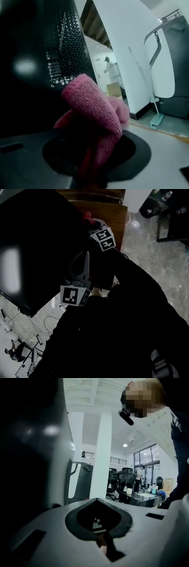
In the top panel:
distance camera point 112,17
Approximately 36.2 inches
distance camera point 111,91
Approximately 82.9 inches
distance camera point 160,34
Approximately 22.3 inches
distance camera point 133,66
Approximately 40.6 inches
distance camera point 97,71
Approximately 159.8 inches
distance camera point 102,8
Approximately 34.0 inches
